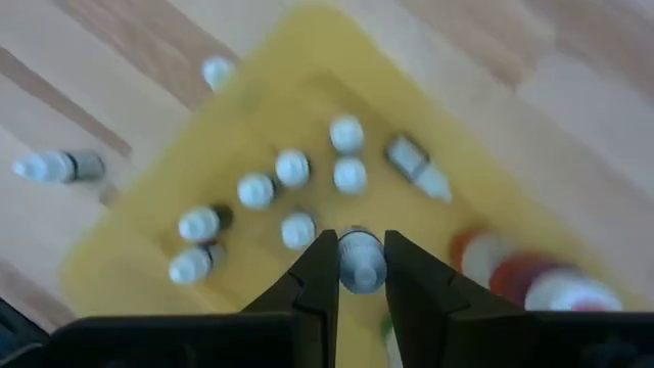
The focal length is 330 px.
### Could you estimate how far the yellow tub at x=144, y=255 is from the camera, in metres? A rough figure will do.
The camera is 0.22 metres from the yellow tub at x=144, y=255.

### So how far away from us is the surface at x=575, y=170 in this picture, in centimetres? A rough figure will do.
Estimated at 21 centimetres.

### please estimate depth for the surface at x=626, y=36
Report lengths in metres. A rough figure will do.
Depth: 0.20 metres.

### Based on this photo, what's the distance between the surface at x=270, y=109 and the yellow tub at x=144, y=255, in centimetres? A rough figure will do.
About 13 centimetres.

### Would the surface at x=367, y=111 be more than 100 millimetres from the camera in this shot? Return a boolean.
True

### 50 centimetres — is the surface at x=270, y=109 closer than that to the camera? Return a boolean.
True

